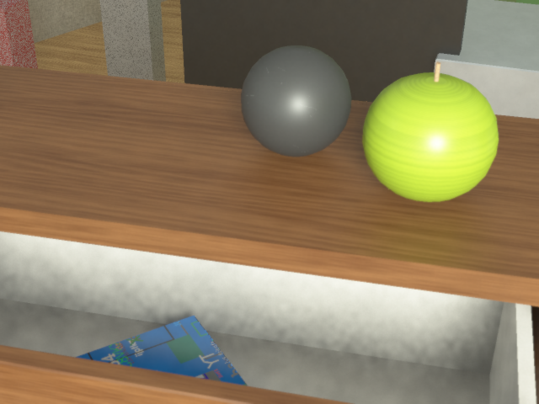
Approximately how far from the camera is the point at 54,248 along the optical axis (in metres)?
0.594

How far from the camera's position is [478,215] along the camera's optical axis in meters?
0.466

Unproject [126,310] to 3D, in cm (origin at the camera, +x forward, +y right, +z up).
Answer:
(61.0, -10.3, -7.9)

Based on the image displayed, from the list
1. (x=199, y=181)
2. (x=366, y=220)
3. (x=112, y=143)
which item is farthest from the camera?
(x=112, y=143)

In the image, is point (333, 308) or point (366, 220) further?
point (333, 308)

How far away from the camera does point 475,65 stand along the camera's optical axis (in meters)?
2.350

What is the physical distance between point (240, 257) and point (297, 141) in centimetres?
8.1

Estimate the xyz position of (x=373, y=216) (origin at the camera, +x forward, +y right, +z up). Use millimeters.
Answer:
(464, 57, -8)

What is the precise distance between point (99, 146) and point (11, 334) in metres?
0.164

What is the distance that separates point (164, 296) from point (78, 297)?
0.222ft

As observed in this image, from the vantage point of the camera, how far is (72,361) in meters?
0.394

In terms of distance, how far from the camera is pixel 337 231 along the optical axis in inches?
17.81

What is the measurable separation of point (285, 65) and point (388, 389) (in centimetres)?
22.5

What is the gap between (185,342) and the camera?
0.548 metres

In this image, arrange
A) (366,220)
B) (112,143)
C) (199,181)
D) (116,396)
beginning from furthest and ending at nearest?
1. (112,143)
2. (199,181)
3. (366,220)
4. (116,396)

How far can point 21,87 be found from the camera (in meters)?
0.605

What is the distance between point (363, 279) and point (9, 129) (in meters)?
0.259

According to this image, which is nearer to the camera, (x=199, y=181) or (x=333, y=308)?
(x=199, y=181)

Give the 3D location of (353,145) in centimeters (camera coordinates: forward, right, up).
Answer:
(53.4, 5.3, 3.6)

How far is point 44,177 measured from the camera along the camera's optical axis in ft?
1.636

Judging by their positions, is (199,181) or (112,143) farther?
(112,143)

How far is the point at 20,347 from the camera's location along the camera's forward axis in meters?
0.588

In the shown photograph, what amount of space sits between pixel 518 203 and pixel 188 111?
227 millimetres
